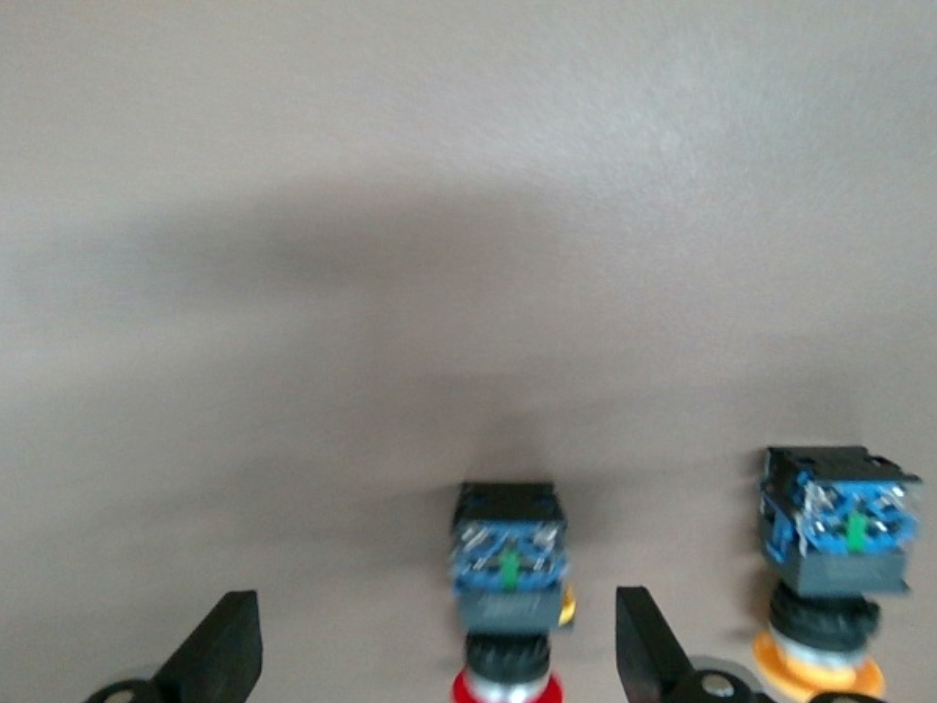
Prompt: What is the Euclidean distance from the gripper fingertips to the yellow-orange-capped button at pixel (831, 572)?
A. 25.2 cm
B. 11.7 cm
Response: B

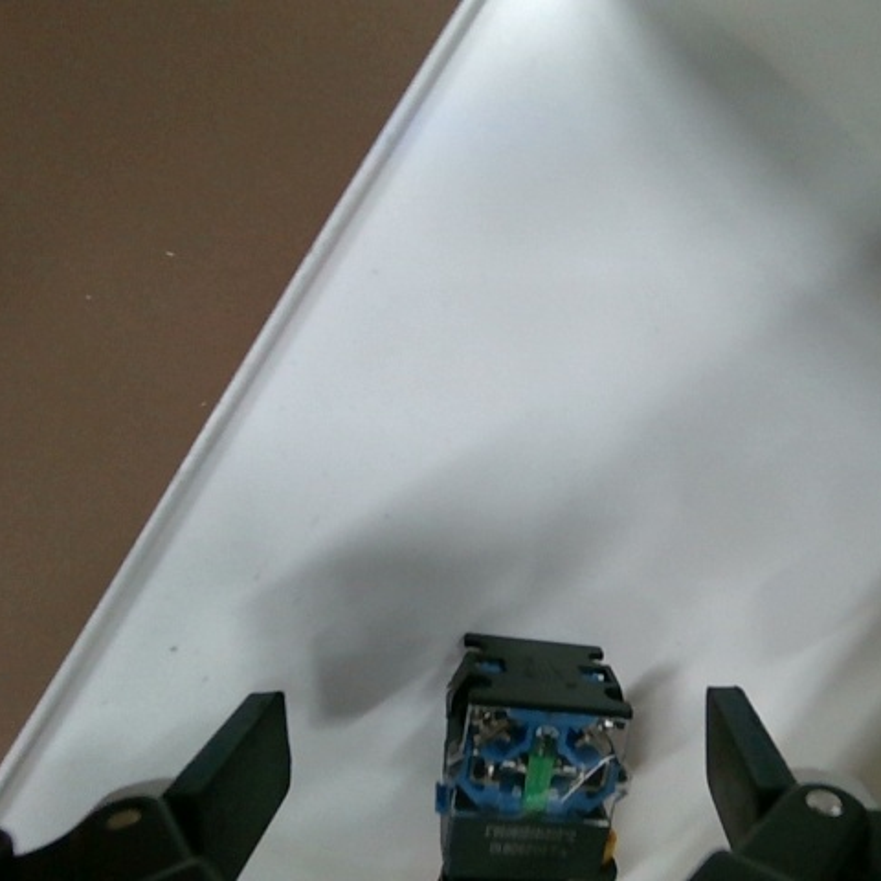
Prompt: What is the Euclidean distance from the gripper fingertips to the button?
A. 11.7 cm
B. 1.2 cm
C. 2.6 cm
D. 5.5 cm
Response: C

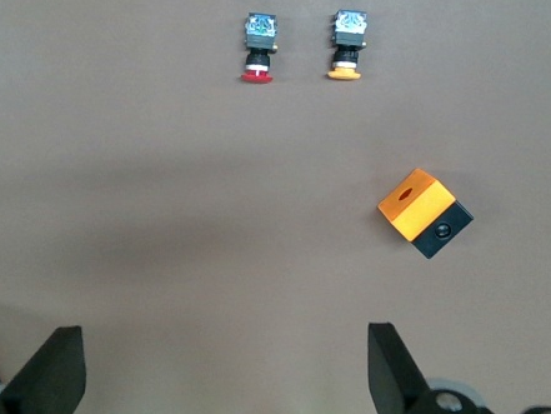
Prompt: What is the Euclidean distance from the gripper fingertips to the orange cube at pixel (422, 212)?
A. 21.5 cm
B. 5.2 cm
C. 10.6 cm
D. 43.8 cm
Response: D

